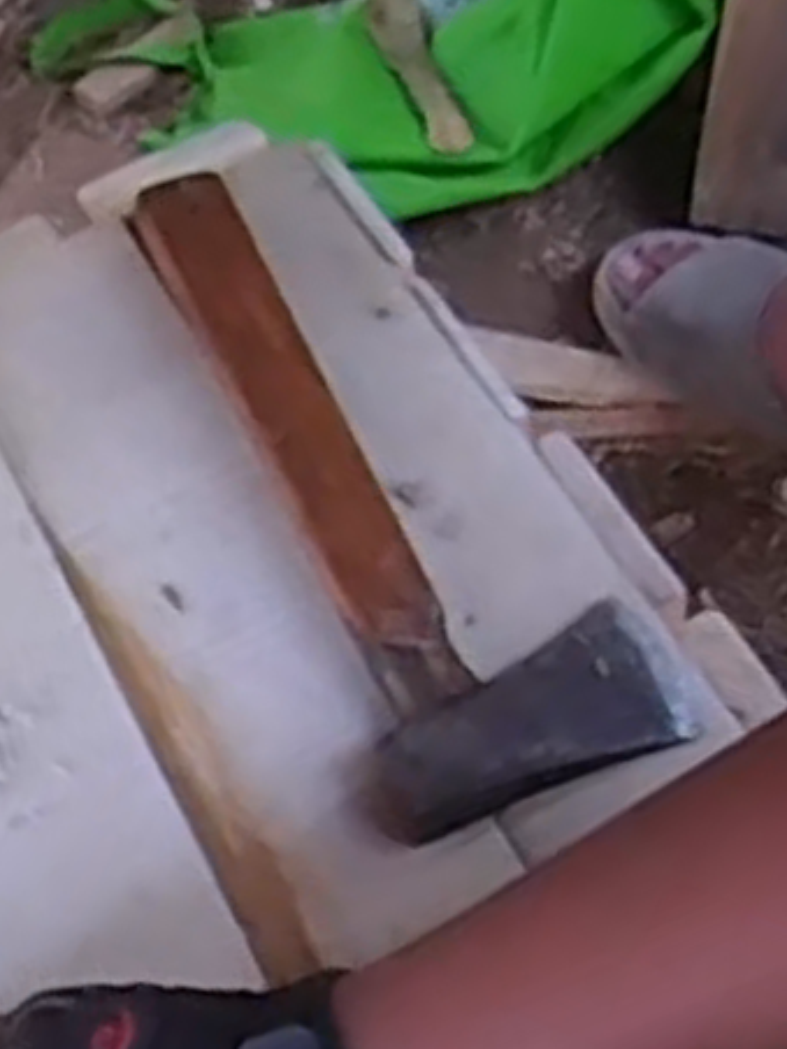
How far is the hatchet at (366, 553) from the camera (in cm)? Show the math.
Endpoints: (209, 174), (469, 827)
Physical span ≈ 27.1 cm
Apparent span = √((469 − 209)² + (827 − 174)²) = 703 px
Focal length ≈ 1720 px
Depth = focal length × physical span ÷ apparent span = 1720 × 27.1 ÷ 703 = 66.3 cm
